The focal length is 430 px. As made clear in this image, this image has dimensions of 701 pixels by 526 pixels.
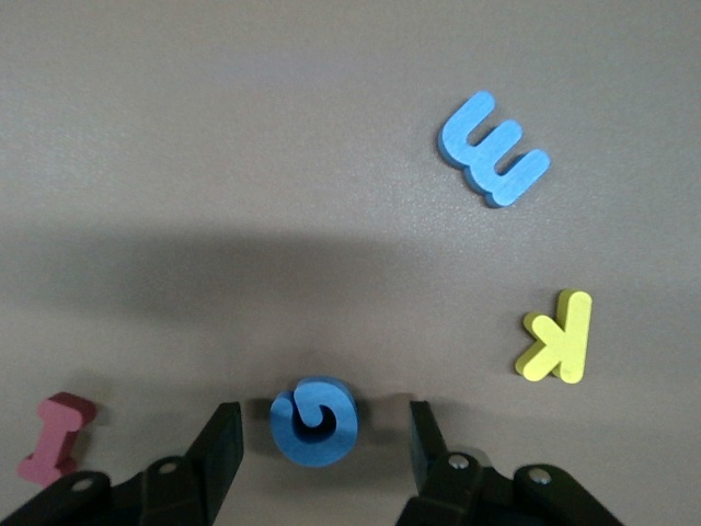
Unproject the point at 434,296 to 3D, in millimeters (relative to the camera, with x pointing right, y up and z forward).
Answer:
(30, -12, 156)

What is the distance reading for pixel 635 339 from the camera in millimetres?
158

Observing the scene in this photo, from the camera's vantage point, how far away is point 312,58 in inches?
5.91

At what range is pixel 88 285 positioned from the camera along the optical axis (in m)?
0.155

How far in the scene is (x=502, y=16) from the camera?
0.150 meters

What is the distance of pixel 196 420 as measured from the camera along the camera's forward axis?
159mm

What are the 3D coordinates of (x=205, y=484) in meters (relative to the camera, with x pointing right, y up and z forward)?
(-0.042, -0.062, 0.118)

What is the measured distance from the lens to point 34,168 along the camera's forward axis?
152 mm

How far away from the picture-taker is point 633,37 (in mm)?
150

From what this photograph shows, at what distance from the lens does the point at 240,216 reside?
15.4 centimetres

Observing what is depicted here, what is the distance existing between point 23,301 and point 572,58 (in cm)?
21.9

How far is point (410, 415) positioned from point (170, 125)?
13.4cm

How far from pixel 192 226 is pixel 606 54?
0.162 metres

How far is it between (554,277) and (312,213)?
92mm
